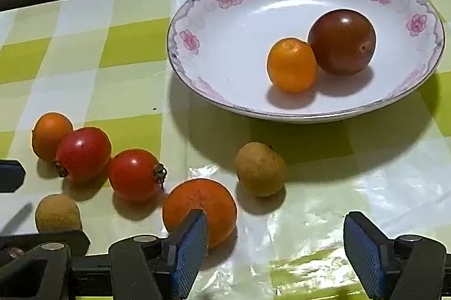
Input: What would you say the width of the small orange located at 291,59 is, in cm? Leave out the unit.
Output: 3.0
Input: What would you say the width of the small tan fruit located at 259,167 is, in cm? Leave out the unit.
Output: 2.9
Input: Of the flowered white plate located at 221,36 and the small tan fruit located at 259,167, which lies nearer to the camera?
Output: small tan fruit
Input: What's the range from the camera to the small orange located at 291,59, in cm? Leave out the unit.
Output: 24.7
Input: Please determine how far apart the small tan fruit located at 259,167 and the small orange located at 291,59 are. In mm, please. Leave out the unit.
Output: 73
